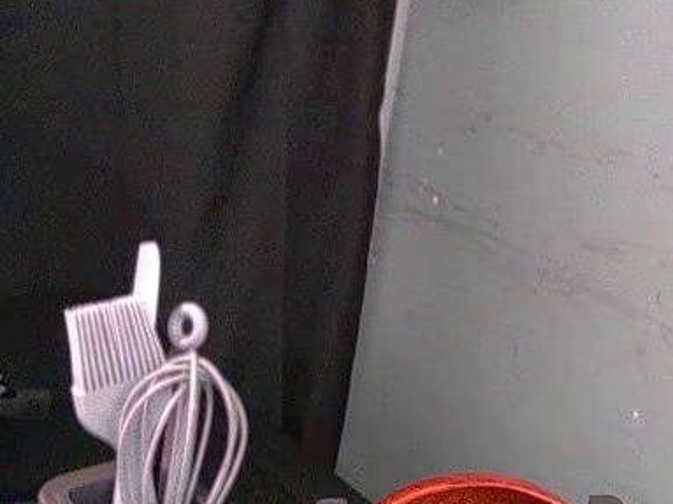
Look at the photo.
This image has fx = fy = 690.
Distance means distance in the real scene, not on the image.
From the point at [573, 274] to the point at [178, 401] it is 0.574m.
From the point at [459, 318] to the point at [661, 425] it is 0.274m.
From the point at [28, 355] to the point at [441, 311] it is 0.468m.
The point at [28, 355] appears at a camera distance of 0.743m.
